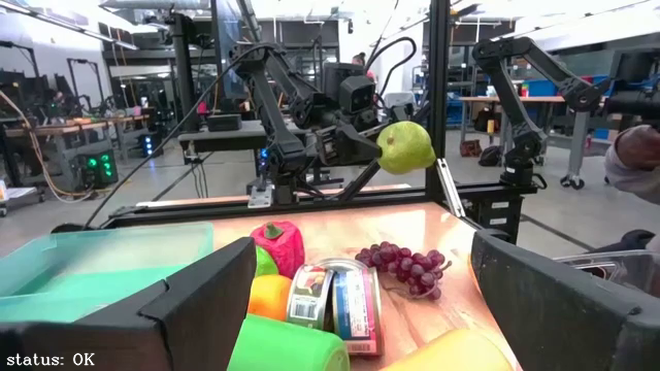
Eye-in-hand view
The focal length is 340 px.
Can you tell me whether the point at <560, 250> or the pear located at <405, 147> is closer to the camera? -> the pear located at <405, 147>
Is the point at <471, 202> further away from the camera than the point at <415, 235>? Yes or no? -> yes
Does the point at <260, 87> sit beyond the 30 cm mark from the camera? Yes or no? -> yes
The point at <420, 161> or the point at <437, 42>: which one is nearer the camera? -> the point at <420, 161>
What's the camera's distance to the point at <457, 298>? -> 42.9 cm
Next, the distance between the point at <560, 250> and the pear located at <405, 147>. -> 240.0 cm
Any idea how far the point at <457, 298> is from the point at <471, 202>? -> 47.4 cm
